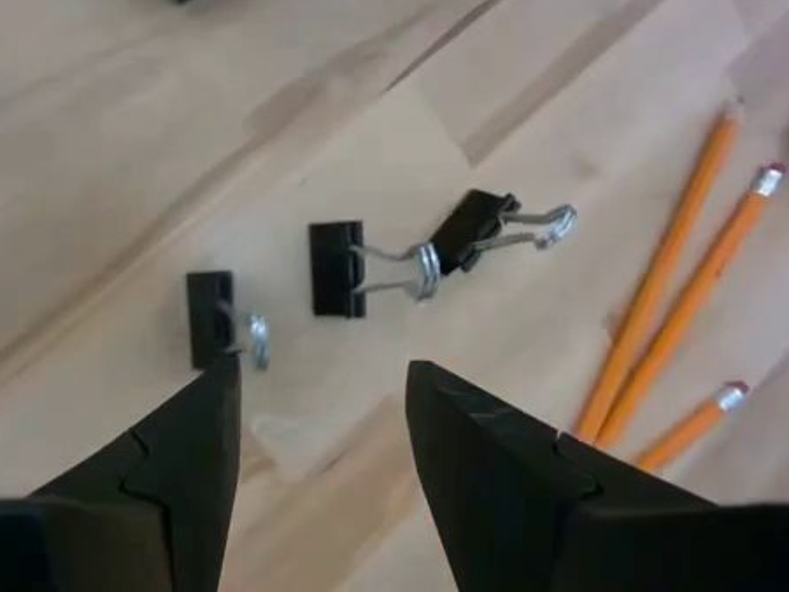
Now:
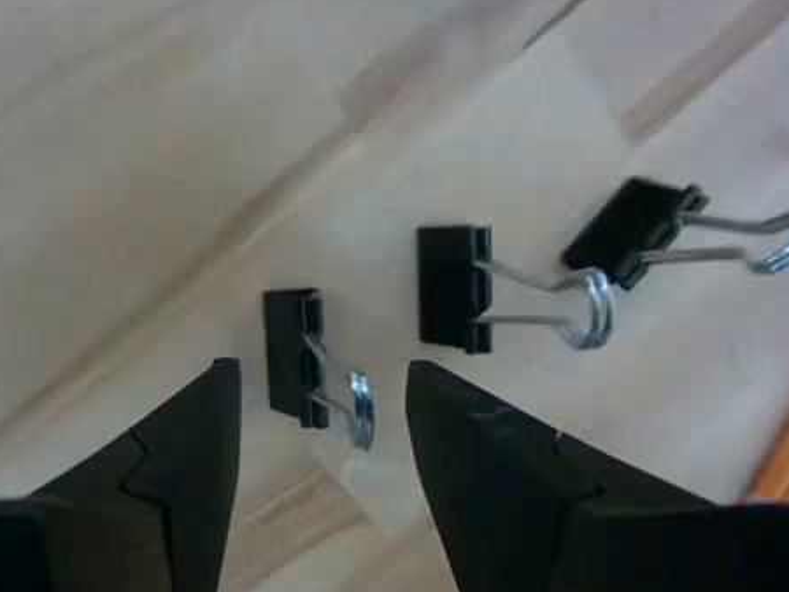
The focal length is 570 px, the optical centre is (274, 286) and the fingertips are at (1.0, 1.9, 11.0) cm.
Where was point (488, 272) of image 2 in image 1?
[360, 254]
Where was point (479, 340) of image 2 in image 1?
[355, 308]
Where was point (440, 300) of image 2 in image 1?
[327, 279]
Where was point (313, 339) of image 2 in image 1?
[226, 307]
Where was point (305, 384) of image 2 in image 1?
[220, 343]
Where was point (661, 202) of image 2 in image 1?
[489, 205]
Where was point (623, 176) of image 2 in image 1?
[465, 188]
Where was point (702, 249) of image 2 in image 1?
[510, 236]
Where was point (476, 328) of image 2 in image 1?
[353, 298]
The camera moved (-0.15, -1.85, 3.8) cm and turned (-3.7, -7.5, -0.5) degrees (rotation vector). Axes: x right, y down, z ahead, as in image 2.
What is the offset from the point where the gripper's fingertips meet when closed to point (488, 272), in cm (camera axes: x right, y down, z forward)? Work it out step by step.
Same point in image 1: (360, 254)
Lens distortion: small
With the camera's turn undone = (360, 254) rotated by (3.7, 7.5, 0.5) degrees = (440, 216)
Disparity in y = 216 - 272 = -56 px
Pixels from centre = 216 - 286 = -70 px
Depth = (focal length · move down - pixels from centre · move ahead) / disparity = (570 · (-1.85) - (-70) · 3.8) / (-56) = (-1054.5 - (-266)) / (-56) = -788.5 / (-56) = 14.1 cm
Right of the camera = (x - centre x) · depth / focal length = (488 - 274) · 14.1 / 570 = 5.3 cm
Down from the camera = (y - centre y) · depth / focal length = (272 - 286) · 14.1 / 570 = -0.3 cm
From the fingertips = (right, down, depth) - fingertips = (5.3, -0.3, 14.1) - (1.0, 1.9, 11.0) = (4.3, -2.2, 3.1) cm
Would closing now pinch that exact spot? no
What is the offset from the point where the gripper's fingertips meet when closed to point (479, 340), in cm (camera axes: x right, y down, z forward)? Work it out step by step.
Same point in image 1: (355, 308)
Lens distortion: small
With the camera's turn undone = (355, 308) rotated by (3.7, 7.5, 0.5) degrees = (433, 272)
Disparity in y = 272 - 340 = -68 px
Pixels from centre = 272 - 286 = -14 px
Depth = (focal length · move down - pixels from centre · move ahead) / disparity = (570 · (-1.85) - (-14) · 3.8) / (-68) = (-1054.5 - (-53.2)) / (-68) = -1001.3 / (-68) = 14.7 cm
Right of the camera = (x - centre x) · depth / focal length = (479 - 274) · 14.7 / 570 = 5.3 cm
Down from the camera = (y - centre y) · depth / focal length = (340 - 286) · 14.7 / 570 = 1.4 cm
From the fingertips = (right, down, depth) - fingertips = (5.3, 1.4, 14.7) - (1.0, 1.9, 11.0) = (4.3, -0.5, 3.7) cm
Would closing now pinch that exact spot? no
